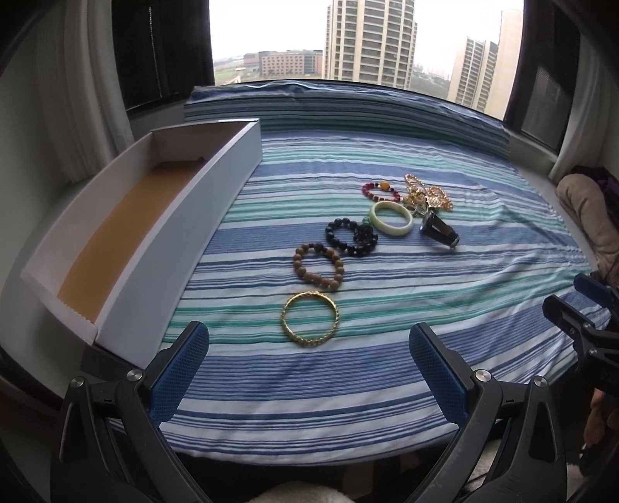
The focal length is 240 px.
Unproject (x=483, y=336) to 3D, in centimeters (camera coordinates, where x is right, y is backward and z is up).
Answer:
(24.4, -25.2, -11.1)

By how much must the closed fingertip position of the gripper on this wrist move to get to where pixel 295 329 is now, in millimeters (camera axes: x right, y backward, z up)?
(-14, -136, -50)

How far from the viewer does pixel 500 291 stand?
0.973ft

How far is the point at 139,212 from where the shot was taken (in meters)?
0.398

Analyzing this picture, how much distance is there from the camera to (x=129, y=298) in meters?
0.188

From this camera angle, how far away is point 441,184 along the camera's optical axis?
48.3 centimetres

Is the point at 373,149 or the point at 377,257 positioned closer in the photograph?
the point at 377,257

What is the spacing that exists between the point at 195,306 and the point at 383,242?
0.946 feet

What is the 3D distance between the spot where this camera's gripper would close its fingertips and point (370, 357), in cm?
15.6

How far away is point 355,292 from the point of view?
301 millimetres

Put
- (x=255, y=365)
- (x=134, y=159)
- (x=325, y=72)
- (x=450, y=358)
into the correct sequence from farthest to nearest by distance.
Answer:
(x=325, y=72)
(x=134, y=159)
(x=255, y=365)
(x=450, y=358)

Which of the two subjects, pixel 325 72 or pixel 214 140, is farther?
pixel 325 72

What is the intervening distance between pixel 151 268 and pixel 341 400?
24.7 centimetres

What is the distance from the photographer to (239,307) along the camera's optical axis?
28.2 centimetres

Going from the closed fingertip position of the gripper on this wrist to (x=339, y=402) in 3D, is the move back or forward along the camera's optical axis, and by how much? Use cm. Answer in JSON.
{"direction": "forward", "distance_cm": 8.1}

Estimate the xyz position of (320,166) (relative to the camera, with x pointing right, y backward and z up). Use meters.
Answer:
(0.028, -0.498, 0.197)

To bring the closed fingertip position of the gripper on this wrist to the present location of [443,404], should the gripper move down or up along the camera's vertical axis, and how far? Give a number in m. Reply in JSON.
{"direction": "down", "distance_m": 0.022}

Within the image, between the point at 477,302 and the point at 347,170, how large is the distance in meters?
0.367

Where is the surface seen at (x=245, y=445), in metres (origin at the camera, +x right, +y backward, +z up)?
(-0.062, -0.177, -0.190)

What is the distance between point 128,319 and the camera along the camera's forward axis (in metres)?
0.187

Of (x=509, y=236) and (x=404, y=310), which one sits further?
(x=509, y=236)

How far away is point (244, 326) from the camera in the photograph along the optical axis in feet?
0.876

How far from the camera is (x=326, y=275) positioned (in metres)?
0.317

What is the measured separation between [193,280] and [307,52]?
82.1 cm

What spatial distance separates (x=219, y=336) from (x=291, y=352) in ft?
0.287

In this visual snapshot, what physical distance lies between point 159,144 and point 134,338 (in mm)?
530

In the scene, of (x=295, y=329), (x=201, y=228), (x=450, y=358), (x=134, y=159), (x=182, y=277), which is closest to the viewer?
(x=450, y=358)
